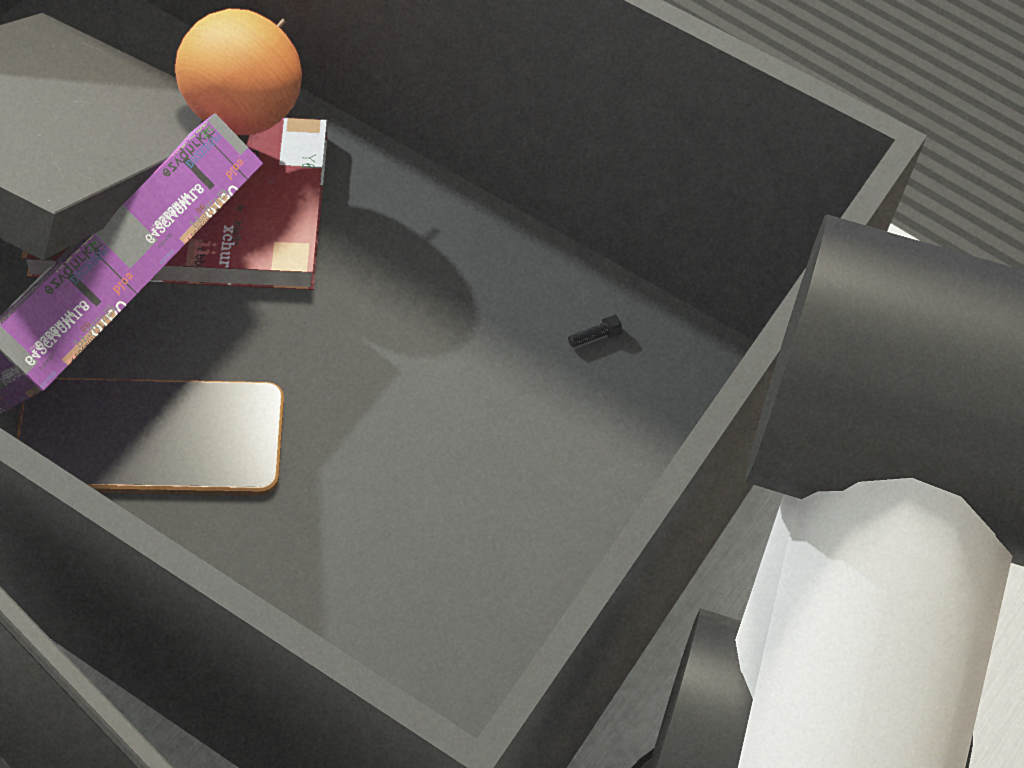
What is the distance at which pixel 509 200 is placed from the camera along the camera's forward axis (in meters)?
1.09

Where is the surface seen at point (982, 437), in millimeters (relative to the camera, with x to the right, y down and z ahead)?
(167, 19, 611)

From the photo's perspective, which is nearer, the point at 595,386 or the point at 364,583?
the point at 364,583

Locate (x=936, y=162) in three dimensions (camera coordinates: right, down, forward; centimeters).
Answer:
(51.9, -27.1, 210.3)

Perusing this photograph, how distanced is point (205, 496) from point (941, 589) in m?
0.48

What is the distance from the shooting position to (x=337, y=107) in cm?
112.6

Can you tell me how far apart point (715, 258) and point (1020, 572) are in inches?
9.88

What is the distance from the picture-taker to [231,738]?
859mm

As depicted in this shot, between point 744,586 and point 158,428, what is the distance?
1.132 feet

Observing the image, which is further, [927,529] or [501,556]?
[501,556]

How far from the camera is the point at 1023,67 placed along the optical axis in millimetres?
2194

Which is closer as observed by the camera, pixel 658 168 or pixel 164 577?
pixel 164 577

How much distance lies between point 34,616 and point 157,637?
14.1 cm

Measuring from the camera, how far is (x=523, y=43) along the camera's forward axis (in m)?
0.97

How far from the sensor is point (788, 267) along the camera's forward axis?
0.98 meters

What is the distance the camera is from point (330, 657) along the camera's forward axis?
69.6 cm

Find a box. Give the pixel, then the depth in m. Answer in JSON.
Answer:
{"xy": [77, 132], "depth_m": 0.956}

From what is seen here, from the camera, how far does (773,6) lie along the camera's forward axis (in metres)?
2.22
